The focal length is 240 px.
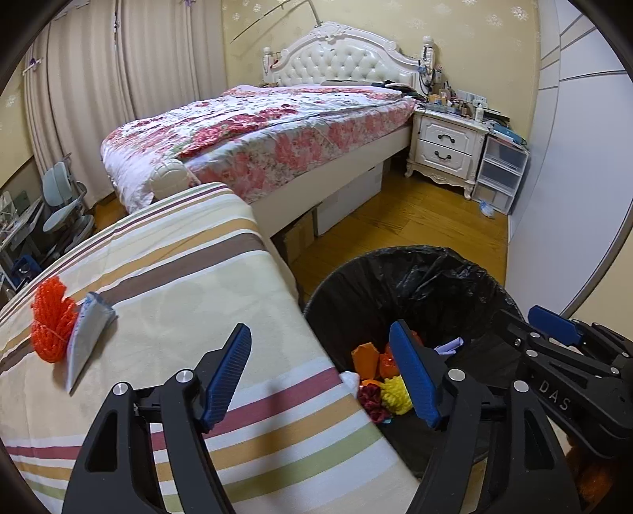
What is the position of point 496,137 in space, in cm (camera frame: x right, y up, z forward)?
(114.1, 82.9, 108.7)

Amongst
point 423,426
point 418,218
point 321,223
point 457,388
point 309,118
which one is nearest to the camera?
point 457,388

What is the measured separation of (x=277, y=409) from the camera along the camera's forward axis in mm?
116

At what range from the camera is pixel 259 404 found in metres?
0.117

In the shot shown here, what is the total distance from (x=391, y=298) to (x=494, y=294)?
141mm

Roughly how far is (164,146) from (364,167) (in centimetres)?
94.6

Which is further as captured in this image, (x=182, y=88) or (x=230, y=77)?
(x=230, y=77)

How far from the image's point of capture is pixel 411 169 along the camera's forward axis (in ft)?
5.337

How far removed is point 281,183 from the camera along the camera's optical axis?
29.72 inches

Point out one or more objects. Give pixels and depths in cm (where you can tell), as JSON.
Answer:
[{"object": "grey wrapper", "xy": [85, 336]}, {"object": "white nightstand", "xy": [447, 150], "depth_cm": 134.8}, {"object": "striped table", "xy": [178, 285], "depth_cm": 17.9}, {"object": "red mesh net", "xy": [52, 328]}, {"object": "floral quilt", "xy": [277, 135], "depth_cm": 64.2}]

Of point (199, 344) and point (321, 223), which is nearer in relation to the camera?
point (199, 344)

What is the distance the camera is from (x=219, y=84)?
220.3cm

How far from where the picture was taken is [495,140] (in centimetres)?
110.9

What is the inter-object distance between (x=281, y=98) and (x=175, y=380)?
1.467m

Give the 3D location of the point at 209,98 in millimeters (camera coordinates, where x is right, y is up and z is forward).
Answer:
(-1350, 2042, 2212)

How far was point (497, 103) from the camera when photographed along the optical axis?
1156 mm

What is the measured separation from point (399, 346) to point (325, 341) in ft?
0.537

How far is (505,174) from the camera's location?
1.214 metres
